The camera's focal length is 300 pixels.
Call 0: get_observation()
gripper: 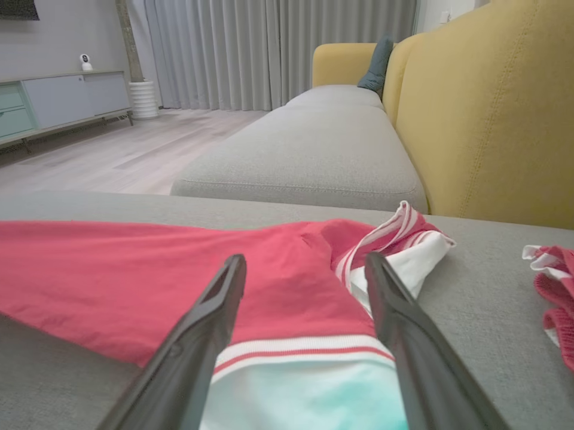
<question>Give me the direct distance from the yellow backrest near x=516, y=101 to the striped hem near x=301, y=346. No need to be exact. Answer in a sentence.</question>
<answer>The estimated distance from the striped hem near x=301, y=346 to the yellow backrest near x=516, y=101 is 18 inches.</answer>
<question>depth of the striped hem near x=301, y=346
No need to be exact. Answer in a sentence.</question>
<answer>In camera coordinates, the striped hem near x=301, y=346 has a depth of 6 inches.</answer>
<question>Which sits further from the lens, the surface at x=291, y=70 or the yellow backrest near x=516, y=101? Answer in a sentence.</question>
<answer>Depth comparison of the yellow backrest near x=516, y=101 and the surface at x=291, y=70: the farther is the surface at x=291, y=70.</answer>
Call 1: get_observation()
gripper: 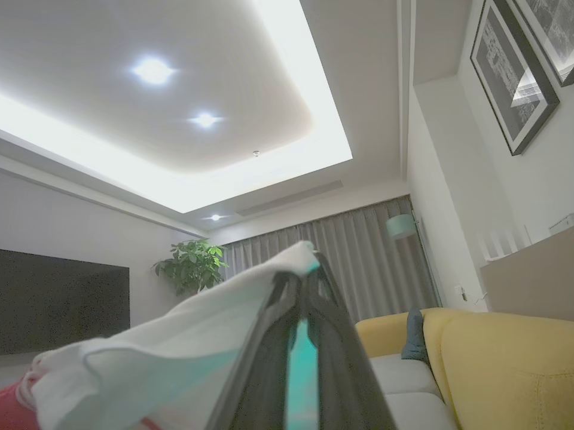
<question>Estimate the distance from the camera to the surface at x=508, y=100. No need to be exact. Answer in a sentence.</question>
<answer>From the viewpoint of this photo, the surface at x=508, y=100 is 50 inches away.</answer>
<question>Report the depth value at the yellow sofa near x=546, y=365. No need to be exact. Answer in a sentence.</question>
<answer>Along the camera's viewing axis, the yellow sofa near x=546, y=365 is 16 inches out.</answer>
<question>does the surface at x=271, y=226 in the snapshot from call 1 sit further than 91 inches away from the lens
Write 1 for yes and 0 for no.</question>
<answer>1</answer>
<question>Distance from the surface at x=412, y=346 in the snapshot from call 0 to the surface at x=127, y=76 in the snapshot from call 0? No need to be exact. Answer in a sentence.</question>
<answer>The surface at x=127, y=76 in the snapshot from call 0 and the surface at x=412, y=346 in the snapshot from call 0 are 152 inches apart.</answer>
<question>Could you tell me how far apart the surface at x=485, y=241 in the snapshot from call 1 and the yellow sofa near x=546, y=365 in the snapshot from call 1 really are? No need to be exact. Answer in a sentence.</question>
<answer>The surface at x=485, y=241 in the snapshot from call 1 and the yellow sofa near x=546, y=365 in the snapshot from call 1 are 54 inches apart.</answer>
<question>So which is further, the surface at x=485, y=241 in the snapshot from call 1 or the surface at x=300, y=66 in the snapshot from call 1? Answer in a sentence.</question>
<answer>Ranking the surface at x=485, y=241 in the snapshot from call 1 and the surface at x=300, y=66 in the snapshot from call 1 by depth, the farther comes out as the surface at x=300, y=66 in the snapshot from call 1.</answer>
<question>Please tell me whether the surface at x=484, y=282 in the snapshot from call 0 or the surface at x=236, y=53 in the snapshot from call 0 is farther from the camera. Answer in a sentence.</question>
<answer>Looking at the surface at x=484, y=282 in the snapshot from call 0 and the surface at x=236, y=53 in the snapshot from call 0, the one further back is the surface at x=236, y=53 in the snapshot from call 0.</answer>
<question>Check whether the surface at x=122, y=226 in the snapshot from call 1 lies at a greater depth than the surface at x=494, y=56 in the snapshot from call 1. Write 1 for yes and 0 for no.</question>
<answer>1</answer>
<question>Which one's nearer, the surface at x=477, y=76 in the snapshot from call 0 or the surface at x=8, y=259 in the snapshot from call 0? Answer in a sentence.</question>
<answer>Measured from the camera, the closer of the surface at x=477, y=76 in the snapshot from call 0 and the surface at x=8, y=259 in the snapshot from call 0 is the surface at x=8, y=259 in the snapshot from call 0.</answer>
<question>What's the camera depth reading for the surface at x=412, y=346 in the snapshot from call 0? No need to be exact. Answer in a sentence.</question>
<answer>The distance between the camera and the surface at x=412, y=346 in the snapshot from call 0 comes out to 3 inches.</answer>
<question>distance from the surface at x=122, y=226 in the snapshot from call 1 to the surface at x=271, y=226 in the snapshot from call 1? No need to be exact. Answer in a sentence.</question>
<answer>The segment joining the surface at x=122, y=226 in the snapshot from call 1 and the surface at x=271, y=226 in the snapshot from call 1 has a length of 72 inches.</answer>
